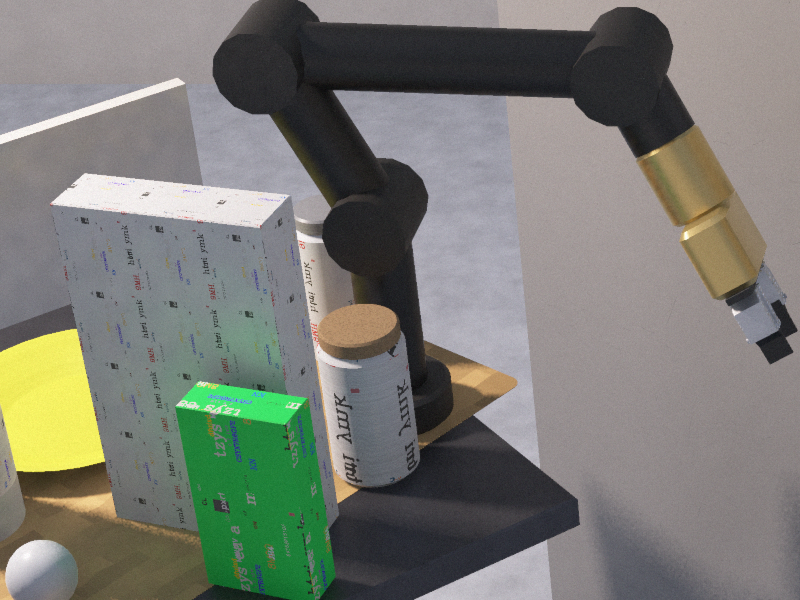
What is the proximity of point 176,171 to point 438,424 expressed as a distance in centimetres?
57.5

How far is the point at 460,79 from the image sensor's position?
1732 mm

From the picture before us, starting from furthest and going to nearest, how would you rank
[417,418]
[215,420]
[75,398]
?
[75,398]
[417,418]
[215,420]

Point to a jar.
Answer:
(367, 395)

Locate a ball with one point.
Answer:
(41,572)

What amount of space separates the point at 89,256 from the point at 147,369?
0.341 ft

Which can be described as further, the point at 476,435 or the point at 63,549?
the point at 476,435

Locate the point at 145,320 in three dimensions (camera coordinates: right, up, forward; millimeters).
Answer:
(-198, -16, 1683)

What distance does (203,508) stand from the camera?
1.675m

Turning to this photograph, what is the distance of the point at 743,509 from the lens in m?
2.182

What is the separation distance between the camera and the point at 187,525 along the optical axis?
5.839ft

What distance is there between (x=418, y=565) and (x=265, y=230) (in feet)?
1.003

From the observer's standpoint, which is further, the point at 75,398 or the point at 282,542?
the point at 75,398

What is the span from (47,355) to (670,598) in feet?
2.555

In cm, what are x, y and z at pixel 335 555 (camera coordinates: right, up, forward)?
(-5.2, -20.5, 173.1)

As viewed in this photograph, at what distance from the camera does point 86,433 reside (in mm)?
1921

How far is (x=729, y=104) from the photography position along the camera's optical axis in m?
1.958

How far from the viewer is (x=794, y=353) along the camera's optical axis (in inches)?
78.86

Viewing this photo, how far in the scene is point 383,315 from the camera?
5.807 feet
